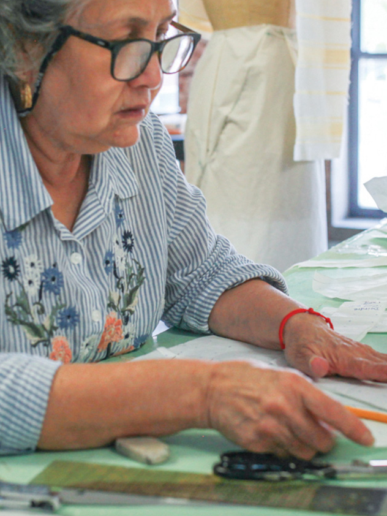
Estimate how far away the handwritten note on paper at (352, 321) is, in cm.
138.9
